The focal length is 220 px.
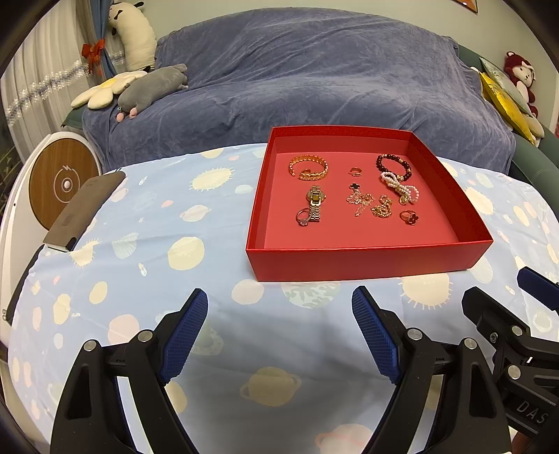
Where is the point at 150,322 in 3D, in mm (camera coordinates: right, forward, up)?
(-126, 169, -85)

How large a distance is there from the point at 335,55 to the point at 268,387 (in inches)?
48.61

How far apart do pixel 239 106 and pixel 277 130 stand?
49.8 centimetres

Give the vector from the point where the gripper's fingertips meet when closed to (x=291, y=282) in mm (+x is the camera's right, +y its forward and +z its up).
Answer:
(10, 60, -8)

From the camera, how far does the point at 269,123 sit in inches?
27.72

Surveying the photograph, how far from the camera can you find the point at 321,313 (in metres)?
0.170

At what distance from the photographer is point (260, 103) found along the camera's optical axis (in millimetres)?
669

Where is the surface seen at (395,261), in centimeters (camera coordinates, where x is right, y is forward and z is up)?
(9.6, 16.2, -2.2)

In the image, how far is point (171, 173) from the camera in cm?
33.8

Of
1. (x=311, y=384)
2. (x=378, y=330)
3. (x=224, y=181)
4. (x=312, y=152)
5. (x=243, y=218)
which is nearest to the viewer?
(x=378, y=330)

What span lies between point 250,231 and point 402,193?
205 millimetres

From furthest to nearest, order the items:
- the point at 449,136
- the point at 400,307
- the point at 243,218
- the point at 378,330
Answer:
the point at 449,136
the point at 243,218
the point at 400,307
the point at 378,330

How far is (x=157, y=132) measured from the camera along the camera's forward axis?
0.732 metres

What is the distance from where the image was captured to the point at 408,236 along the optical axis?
0.213 metres

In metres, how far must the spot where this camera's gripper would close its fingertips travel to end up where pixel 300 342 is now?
0.058

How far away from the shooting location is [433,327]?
146mm

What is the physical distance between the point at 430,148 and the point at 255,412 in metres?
0.935

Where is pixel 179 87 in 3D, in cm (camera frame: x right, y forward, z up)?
(-56.5, 90.1, 81.7)

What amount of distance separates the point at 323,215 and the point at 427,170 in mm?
186

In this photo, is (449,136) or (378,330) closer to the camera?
(378,330)

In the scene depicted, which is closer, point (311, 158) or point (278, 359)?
point (278, 359)

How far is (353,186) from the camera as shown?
270 mm

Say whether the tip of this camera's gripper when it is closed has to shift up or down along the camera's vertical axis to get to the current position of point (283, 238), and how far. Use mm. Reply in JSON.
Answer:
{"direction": "up", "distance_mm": 31}

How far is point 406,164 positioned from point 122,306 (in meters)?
0.436

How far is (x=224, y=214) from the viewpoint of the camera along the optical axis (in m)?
0.256

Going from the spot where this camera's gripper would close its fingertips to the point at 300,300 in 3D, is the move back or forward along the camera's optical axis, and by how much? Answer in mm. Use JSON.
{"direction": "forward", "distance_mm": 48}

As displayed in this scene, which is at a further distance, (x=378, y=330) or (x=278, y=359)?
(x=278, y=359)
